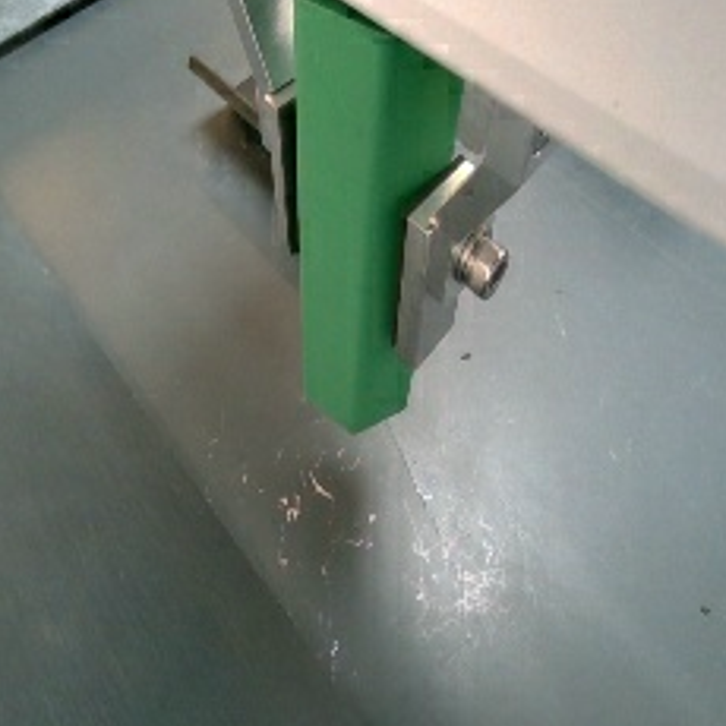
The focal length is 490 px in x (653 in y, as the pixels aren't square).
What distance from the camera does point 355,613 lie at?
19.9cm

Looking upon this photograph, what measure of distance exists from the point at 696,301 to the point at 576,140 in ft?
0.810

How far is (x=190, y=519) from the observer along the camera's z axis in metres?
0.190

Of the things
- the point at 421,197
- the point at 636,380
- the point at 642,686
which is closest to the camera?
the point at 421,197

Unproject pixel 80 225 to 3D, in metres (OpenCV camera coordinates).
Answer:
(-0.167, -0.061, 0.282)

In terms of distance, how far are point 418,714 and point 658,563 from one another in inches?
4.43

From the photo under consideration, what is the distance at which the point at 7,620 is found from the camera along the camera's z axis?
134mm

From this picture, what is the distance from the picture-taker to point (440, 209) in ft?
0.365

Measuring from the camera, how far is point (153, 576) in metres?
0.165

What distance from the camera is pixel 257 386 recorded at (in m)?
0.241

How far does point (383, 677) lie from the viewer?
19.0 cm

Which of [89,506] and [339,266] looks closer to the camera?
[339,266]

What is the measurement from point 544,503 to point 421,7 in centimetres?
18.1

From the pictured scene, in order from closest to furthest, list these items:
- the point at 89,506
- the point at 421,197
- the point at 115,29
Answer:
the point at 421,197
the point at 89,506
the point at 115,29

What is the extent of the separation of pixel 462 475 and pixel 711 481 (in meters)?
0.112

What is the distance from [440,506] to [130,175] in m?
0.239

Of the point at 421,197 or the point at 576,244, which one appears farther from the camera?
the point at 576,244

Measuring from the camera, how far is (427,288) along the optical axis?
0.390 ft

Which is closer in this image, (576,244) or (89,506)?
(89,506)

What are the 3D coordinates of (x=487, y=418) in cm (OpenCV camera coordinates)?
(5.9, 2.0, 23.7)

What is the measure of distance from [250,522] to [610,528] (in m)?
0.156

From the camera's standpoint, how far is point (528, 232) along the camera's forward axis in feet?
0.940

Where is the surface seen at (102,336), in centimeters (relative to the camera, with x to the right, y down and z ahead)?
(-13.7, -1.1, 25.1)
